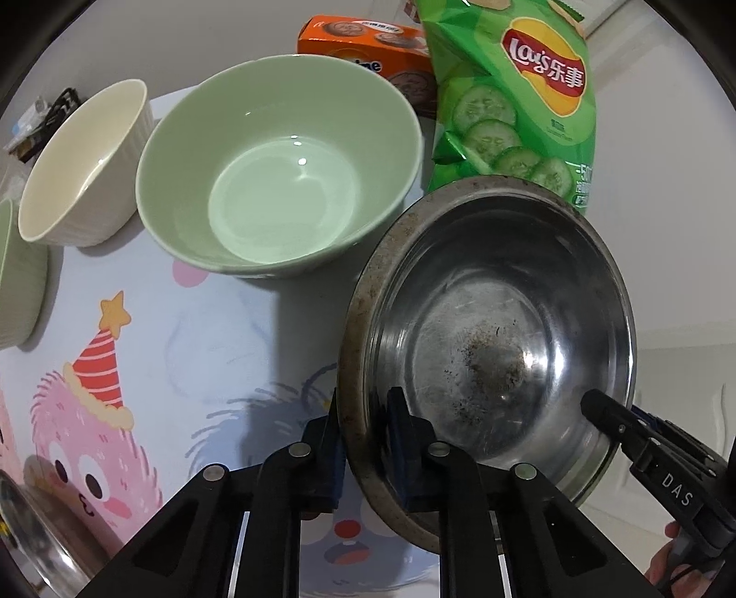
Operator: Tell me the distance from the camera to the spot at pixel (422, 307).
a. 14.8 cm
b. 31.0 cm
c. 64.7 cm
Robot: a
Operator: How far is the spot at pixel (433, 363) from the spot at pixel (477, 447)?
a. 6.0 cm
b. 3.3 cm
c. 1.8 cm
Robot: a
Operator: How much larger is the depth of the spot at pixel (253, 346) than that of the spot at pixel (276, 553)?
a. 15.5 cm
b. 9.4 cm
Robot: b
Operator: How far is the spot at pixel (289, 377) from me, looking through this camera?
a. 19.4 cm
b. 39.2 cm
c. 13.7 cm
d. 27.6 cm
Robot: c
